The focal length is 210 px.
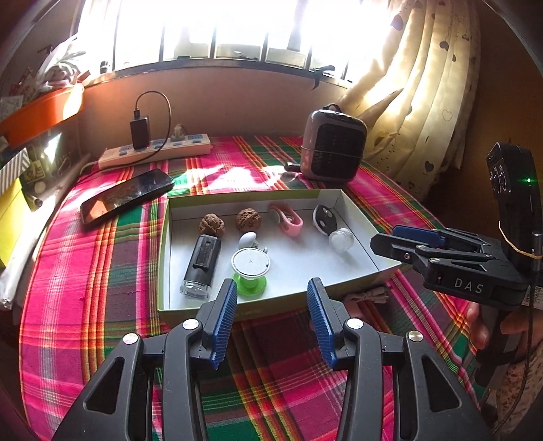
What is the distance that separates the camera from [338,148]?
33.2 cm

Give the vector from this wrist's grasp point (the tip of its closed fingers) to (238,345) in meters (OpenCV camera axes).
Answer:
(-0.027, 0.060, 0.022)

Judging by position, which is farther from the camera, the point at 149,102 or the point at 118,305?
the point at 149,102

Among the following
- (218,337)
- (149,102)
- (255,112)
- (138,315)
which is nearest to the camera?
(218,337)

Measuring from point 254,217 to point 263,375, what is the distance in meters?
0.165

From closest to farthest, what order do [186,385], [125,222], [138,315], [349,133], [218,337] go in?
[186,385]
[218,337]
[138,315]
[125,222]
[349,133]

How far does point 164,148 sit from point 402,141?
0.791 meters

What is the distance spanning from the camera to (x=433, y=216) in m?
0.378

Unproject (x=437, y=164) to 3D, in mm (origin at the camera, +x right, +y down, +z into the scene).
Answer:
(736, -294, 675)

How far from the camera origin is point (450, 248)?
0.489 feet

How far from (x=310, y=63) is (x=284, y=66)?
0.301ft

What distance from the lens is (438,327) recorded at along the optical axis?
6.95 inches

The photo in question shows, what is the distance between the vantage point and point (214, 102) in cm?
47.0

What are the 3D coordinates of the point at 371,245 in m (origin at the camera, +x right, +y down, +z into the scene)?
(0.087, 0.013, 0.167)

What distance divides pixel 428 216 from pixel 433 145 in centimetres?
54.7

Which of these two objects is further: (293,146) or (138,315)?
(293,146)

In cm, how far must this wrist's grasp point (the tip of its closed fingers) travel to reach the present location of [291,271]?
8.9

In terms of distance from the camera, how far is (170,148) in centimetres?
36.7

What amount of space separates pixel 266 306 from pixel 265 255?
0.154 feet

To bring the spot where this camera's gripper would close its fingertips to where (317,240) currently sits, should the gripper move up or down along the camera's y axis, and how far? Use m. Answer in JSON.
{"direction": "up", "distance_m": 0.023}

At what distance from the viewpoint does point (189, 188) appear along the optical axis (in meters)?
0.306

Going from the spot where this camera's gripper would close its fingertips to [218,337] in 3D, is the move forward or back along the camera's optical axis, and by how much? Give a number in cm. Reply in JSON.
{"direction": "back", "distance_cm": 5.8}

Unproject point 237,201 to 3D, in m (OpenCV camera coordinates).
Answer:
(-0.042, -0.037, 0.257)

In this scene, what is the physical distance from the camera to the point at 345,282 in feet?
0.566

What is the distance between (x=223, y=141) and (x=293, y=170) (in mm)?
209

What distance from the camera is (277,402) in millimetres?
120

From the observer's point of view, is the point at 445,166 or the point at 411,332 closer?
the point at 411,332
